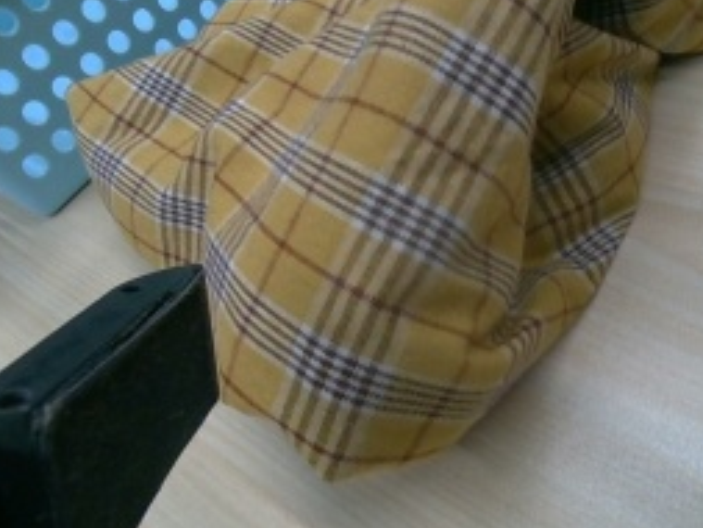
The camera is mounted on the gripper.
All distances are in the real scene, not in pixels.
1. What is the direct line distance between the point at (320, 193) and the point at (187, 493)?
Taking depth into account, the point at (320, 193) and the point at (187, 493) are 10.5 centimetres apart.
2. How much farther into the scene does the point at (187, 493) lie than the point at (393, 126)?
The camera's distance to the point at (187, 493) is greater than its distance to the point at (393, 126) by 6.6 centimetres.
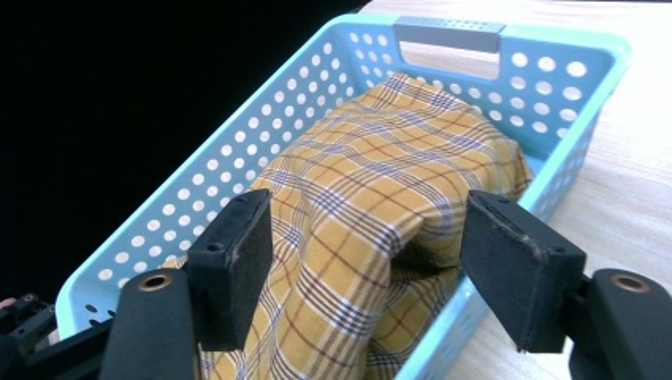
3. What is the direct line distance between the cloth located at (373, 206) and the point at (590, 241)?
Taking depth into account, the cloth located at (373, 206) and the point at (590, 241) are 14.2 centimetres apart.
4. How much farther into the scene does the point at (276, 224) lie than the cloth located at (373, 206)?
The camera's distance to the point at (276, 224) is greater than its distance to the cloth located at (373, 206) by 7.7 centimetres.
